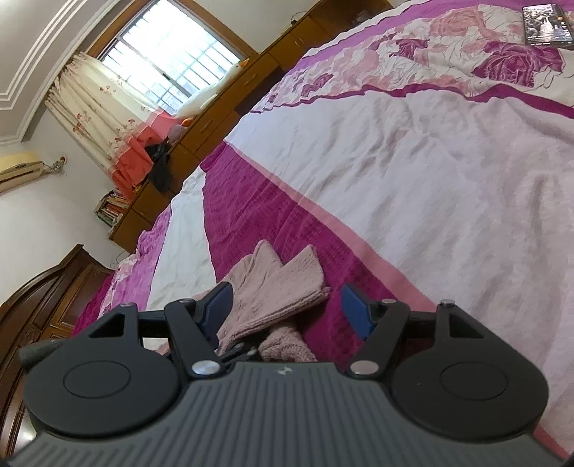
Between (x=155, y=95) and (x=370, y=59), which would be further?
(x=155, y=95)

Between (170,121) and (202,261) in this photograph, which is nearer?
(202,261)

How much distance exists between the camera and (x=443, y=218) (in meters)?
0.157

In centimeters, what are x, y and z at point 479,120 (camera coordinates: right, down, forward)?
(16.9, -9.0, 17.7)

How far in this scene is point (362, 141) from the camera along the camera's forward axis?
314 millimetres

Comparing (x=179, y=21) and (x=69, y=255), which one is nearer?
(x=69, y=255)

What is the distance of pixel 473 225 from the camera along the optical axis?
137 mm

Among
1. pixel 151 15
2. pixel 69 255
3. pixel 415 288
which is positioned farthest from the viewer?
pixel 151 15

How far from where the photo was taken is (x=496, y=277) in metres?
0.110

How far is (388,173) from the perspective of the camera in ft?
0.794

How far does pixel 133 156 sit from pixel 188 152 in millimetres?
569

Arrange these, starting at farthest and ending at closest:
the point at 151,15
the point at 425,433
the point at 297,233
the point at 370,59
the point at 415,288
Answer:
the point at 151,15
the point at 370,59
the point at 297,233
the point at 415,288
the point at 425,433

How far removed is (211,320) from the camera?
0.097m

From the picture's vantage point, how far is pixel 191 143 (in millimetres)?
2190

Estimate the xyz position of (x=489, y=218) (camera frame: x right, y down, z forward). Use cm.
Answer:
(12.6, -0.3, 13.1)

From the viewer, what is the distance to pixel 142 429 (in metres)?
0.033

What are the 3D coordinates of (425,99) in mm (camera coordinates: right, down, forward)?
(156, -140, 249)

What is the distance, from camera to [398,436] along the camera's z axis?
33 mm

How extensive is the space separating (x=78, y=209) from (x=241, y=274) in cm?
272.8

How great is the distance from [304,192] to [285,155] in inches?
6.38

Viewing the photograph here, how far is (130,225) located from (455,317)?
269.2 cm

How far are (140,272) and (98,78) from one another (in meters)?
2.307

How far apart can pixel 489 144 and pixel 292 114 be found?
0.544 m
